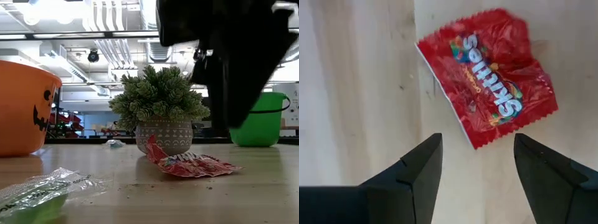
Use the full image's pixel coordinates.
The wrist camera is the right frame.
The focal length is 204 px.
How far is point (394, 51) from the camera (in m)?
0.142
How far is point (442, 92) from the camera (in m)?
0.144
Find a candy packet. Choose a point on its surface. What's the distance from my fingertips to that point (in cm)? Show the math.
Where the fingertips would meet: at (484, 145), depth: about 10.9 cm
Candy packet: at (488, 76), depth: about 12.9 cm
Ahead = object depth - fingertip depth = 12.9 - 10.9 = 2.0 cm
Right of the fingertips: about 0.4 cm
Down from the fingertips: about -4.1 cm
Straight-line distance = sqrt(ahead^2 + right^2 + down^2) = sqrt(2.0^2 + 0.4^2 + (-4.1)^2) = 4.6 cm
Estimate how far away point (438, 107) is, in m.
0.146
